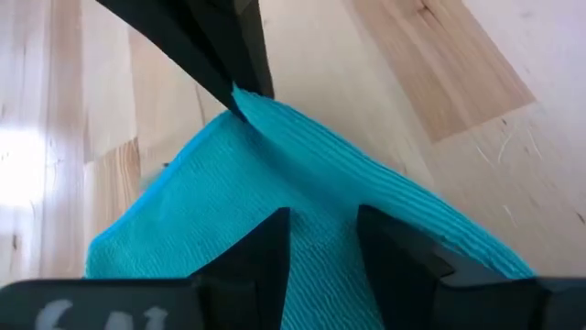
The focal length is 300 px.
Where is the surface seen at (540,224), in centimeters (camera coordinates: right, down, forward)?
(7.7, 1.8, 9.2)

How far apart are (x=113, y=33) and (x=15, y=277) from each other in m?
0.162

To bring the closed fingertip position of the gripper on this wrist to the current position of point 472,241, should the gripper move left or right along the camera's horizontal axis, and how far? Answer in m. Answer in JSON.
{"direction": "right", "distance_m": 0.044}

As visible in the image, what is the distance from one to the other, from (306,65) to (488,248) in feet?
0.337

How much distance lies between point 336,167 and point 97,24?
21.1 cm

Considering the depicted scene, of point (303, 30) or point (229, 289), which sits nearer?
point (229, 289)

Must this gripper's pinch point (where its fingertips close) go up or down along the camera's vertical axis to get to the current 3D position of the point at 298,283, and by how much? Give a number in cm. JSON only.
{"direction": "down", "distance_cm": 2.3}

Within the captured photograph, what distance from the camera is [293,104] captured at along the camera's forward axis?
0.446 feet

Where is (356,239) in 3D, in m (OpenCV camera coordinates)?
(0.022, 0.026, 0.109)

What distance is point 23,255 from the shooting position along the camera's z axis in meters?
0.176

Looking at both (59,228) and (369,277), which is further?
(59,228)

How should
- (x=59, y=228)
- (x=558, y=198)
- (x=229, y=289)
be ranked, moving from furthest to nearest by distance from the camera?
1. (x=59, y=228)
2. (x=558, y=198)
3. (x=229, y=289)

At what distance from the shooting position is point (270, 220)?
3.60 inches

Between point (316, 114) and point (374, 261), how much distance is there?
0.068 metres

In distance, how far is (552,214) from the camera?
9.2cm

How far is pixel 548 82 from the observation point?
101mm

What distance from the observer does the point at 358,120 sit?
0.404ft

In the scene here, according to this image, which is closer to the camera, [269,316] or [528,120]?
[269,316]

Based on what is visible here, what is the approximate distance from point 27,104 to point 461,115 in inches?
10.89

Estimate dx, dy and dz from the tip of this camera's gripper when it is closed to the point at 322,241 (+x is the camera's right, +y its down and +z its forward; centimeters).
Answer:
(0.0, 0.8, 0.2)

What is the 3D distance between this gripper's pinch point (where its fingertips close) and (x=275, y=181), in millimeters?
26

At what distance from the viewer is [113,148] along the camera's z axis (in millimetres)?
171

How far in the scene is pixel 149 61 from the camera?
0.177 metres

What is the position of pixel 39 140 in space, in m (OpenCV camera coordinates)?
(-0.172, -0.018, 0.197)

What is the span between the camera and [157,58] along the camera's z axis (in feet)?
0.576

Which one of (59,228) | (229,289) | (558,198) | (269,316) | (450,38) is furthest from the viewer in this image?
(59,228)
